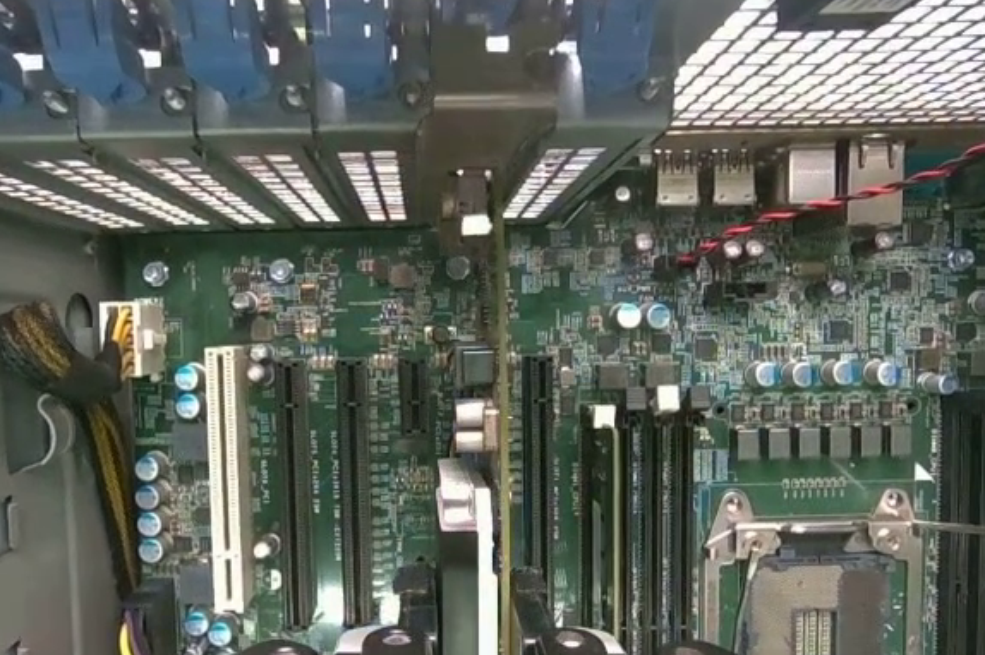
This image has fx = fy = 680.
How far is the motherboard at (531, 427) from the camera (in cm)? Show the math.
Real size ≈ 27.4 cm
Opposite edges: (134, 395), (938, 461)
Apparent size = √((938 − 134)² + (461 − 395)²) = 807 px
Distance = focal length × real size / apparent size = 680 × 27.4 / 807 = 23.1 cm
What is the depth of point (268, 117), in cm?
11.6
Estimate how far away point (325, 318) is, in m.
0.225
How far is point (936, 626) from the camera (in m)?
0.232
